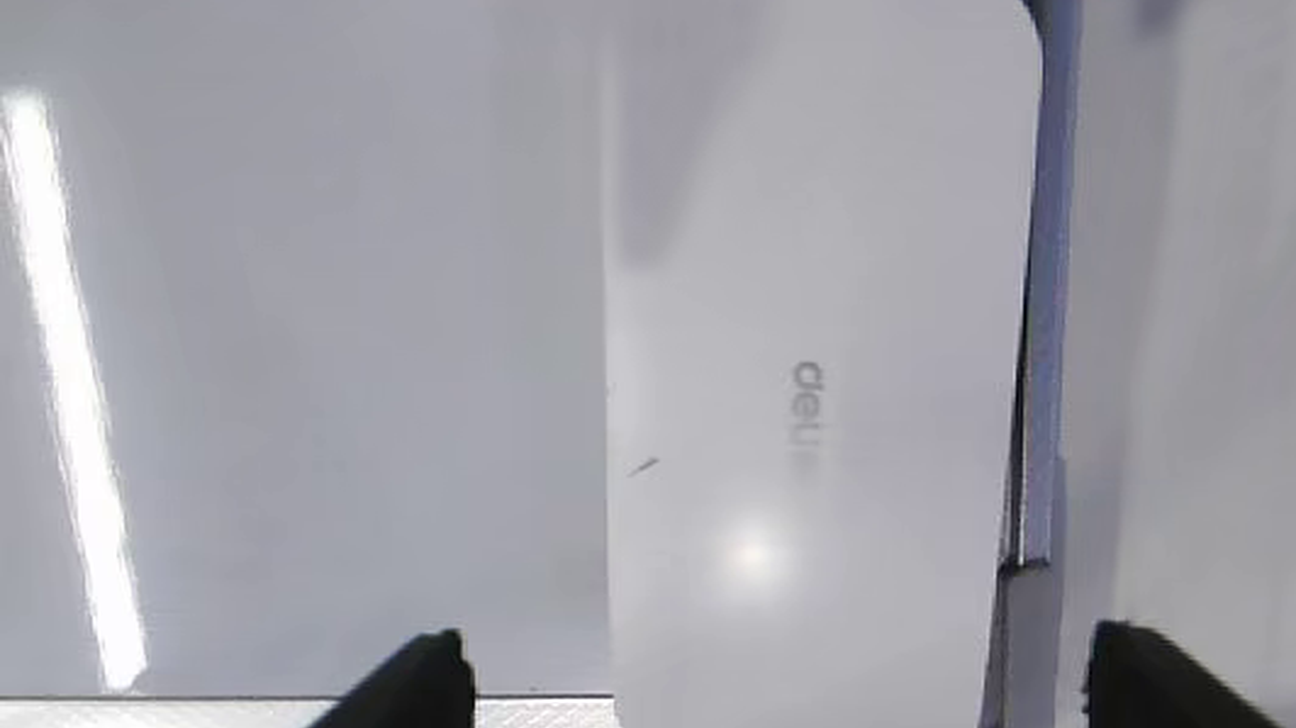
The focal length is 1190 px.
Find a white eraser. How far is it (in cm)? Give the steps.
Position in the image: (819, 354)
Edge pixels: (607, 353), (1016, 376)
Span in the image = √((1016 − 607)² + (376 − 353)²) = 410 px
True span ≈ 6.0 cm
Distance from the camera = focal length × true span / span in the image = 1190 × 6.0 / 410 = 17.4 cm
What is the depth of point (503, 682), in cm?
23.5
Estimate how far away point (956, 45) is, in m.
0.169
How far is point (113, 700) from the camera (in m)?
0.237
